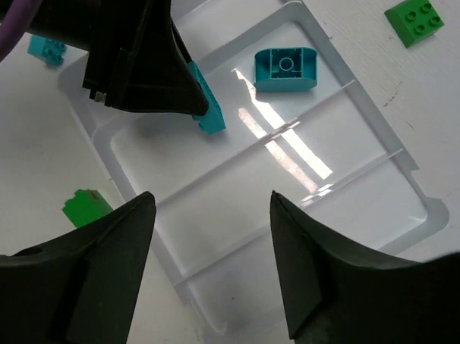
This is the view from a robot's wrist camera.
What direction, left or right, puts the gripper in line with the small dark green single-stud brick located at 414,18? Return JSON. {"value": "right"}
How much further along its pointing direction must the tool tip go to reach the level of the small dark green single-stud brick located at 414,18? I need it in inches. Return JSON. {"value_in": 8.7}
